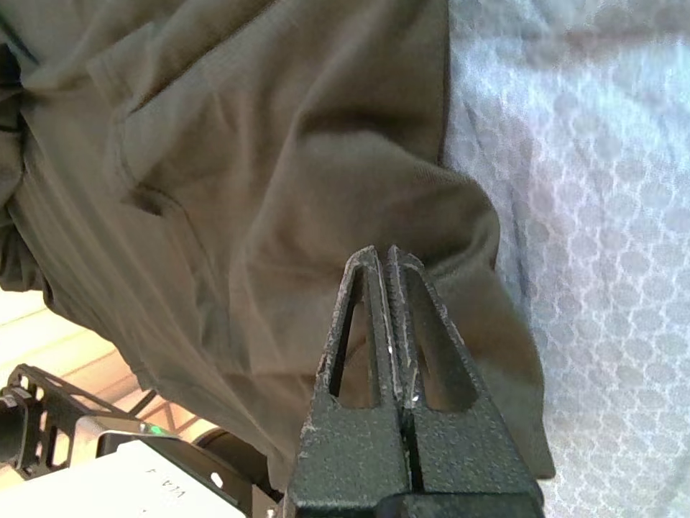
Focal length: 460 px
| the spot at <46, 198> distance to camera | 31.1cm |
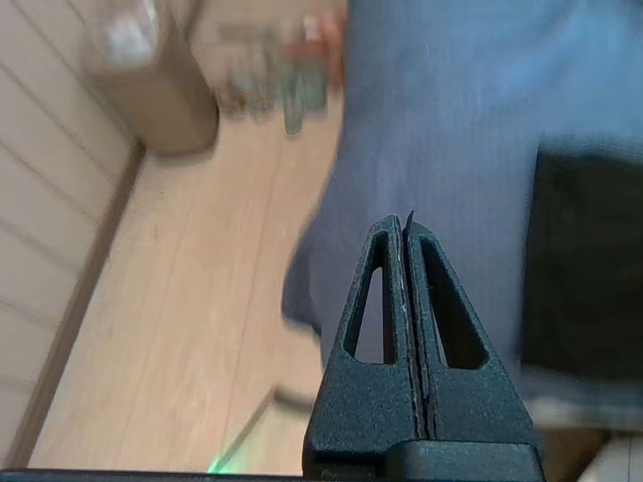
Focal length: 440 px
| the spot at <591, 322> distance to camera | 29.0cm |
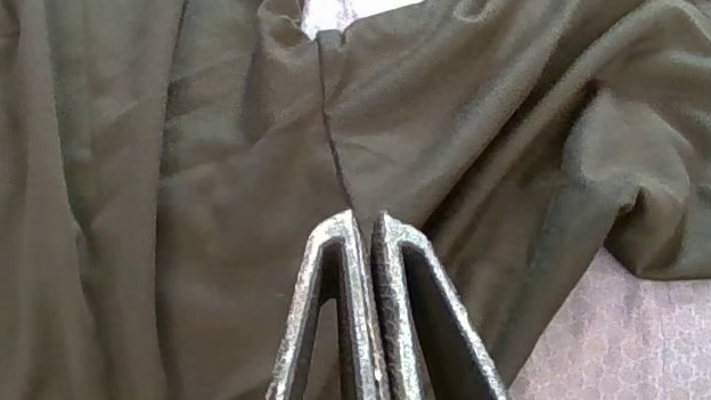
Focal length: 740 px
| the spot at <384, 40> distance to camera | 26.8cm |
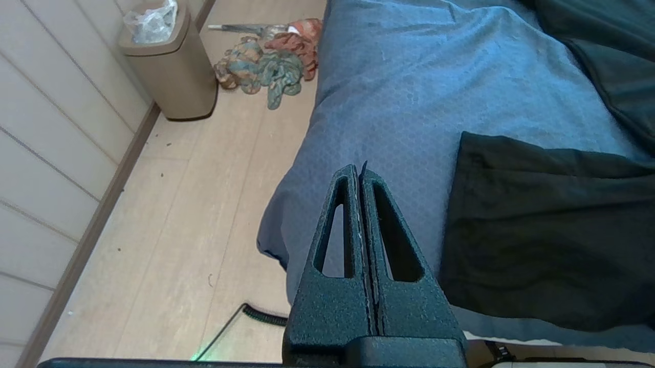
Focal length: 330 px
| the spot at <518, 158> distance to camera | 29.7cm |
